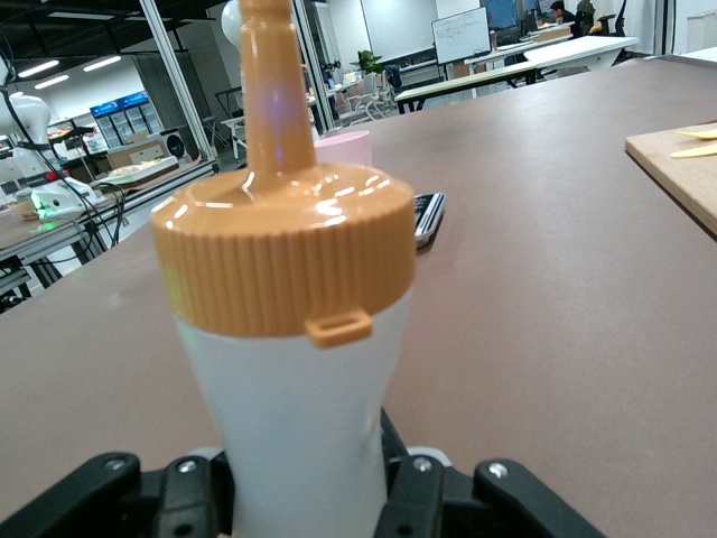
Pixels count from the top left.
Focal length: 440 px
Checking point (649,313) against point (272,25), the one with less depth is point (272,25).
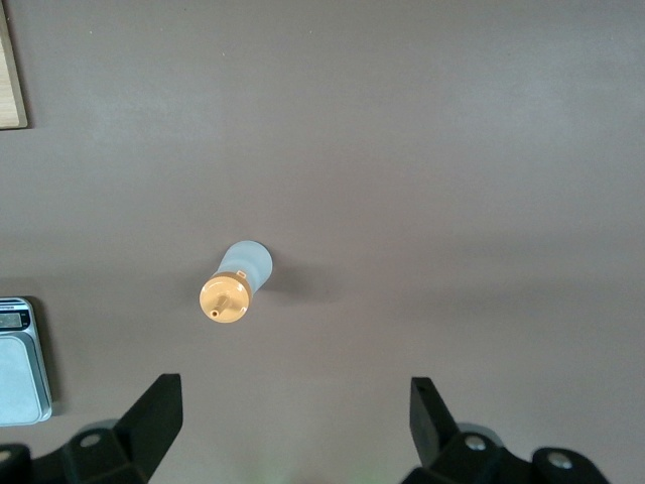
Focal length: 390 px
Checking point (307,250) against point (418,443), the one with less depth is point (418,443).
